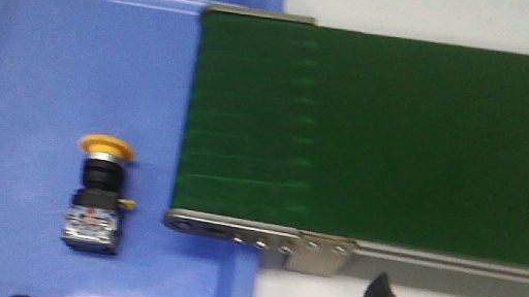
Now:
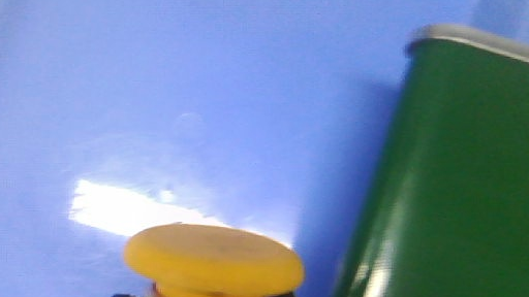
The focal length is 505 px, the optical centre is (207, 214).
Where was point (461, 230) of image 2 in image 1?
[239, 91]
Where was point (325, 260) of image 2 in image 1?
hidden
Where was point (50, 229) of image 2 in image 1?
[28, 161]
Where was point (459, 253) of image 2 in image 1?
[240, 101]
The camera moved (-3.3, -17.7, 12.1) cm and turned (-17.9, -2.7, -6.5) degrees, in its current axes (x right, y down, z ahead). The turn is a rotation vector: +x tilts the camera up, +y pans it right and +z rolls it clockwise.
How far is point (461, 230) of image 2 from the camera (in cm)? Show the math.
Match in image 1: (239, 91)
Lens distortion: small
With the camera's turn undone = (239, 91) rotated by (17.9, 2.7, 6.5) degrees = (295, -91)
Parallax in y = -91 - 230 = -321 px
Pixels from centre = -91 - 214 = -305 px
Depth = (focal length * move down - pixels from centre * move ahead) / parallax = (505 * (-17.7) - (-305) * 12.1) / (-321) = (-8938.5 - (-3690.5)) / (-321) = -5248 / (-321) = 16.3 cm
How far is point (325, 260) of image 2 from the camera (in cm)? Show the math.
Match in image 1: hidden, so can't triangulate
Depth by eye: about 23.1 cm
